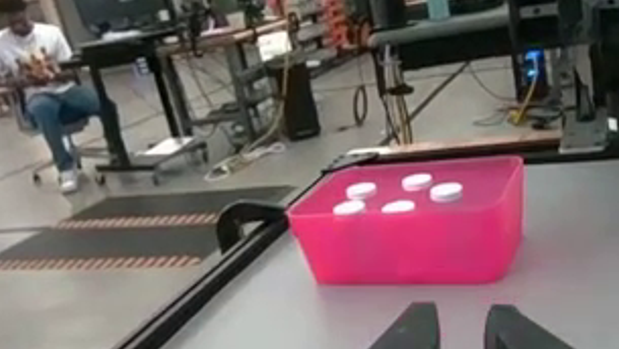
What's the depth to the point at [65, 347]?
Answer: 82.8 inches.
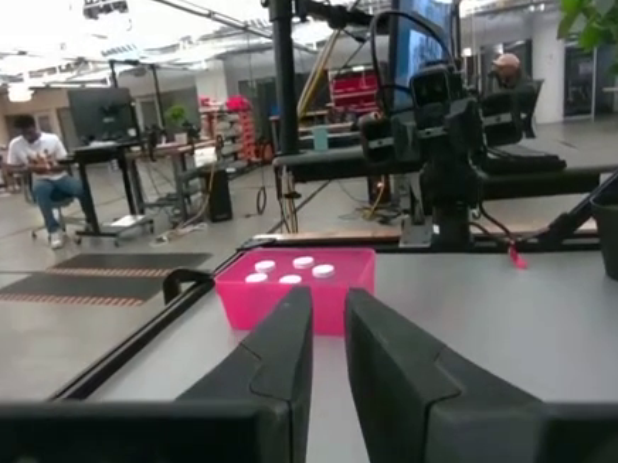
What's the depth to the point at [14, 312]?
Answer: 96.3 inches.
